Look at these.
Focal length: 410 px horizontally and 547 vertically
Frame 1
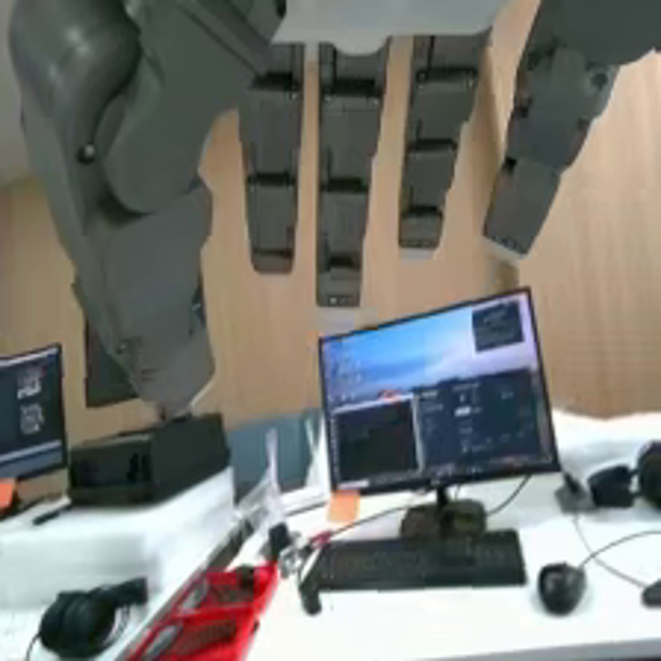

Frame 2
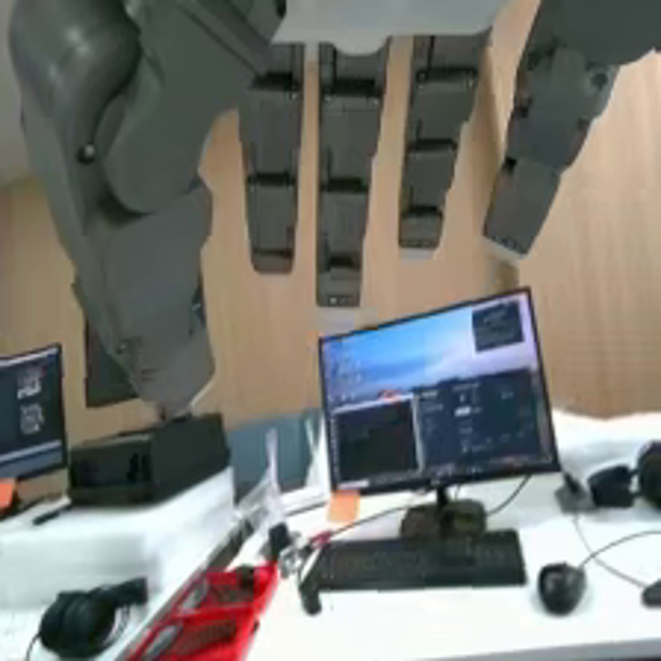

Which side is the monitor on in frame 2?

Right

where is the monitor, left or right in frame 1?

Right

